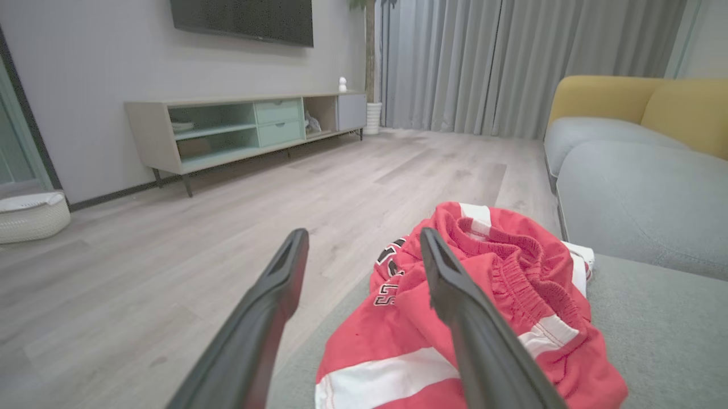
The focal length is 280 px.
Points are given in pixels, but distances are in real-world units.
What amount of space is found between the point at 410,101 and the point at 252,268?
344.5 cm

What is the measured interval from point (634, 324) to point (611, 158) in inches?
38.43

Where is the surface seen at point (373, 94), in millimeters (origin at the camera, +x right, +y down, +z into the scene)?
(111, -1478, 3320)

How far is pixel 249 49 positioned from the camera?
201.9 cm

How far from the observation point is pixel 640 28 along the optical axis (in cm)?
246.1

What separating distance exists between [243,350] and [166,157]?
180.4 centimetres

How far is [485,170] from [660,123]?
112.2 cm

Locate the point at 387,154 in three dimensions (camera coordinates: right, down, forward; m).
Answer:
(0.205, -0.558, 2.492)

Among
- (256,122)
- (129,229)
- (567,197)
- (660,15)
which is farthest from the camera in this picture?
(660,15)

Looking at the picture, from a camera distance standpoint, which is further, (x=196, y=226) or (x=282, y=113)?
(x=282, y=113)

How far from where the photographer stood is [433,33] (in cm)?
334.1

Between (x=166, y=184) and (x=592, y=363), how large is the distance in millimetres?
2178

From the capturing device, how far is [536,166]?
7.108ft

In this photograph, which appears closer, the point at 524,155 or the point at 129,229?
the point at 129,229

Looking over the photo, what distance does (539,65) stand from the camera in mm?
2958

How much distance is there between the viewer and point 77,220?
130.6 cm

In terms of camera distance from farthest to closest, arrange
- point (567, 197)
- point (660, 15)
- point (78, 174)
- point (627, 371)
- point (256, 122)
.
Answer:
point (660, 15) → point (256, 122) → point (78, 174) → point (567, 197) → point (627, 371)

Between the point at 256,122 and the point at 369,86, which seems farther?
the point at 369,86

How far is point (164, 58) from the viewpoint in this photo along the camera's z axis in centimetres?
155.5

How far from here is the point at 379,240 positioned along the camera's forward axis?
1.149 meters

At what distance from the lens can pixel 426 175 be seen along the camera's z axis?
1.953 metres

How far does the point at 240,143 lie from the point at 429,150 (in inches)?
65.47

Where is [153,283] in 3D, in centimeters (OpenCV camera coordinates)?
(-69.8, 22.2, 89.8)
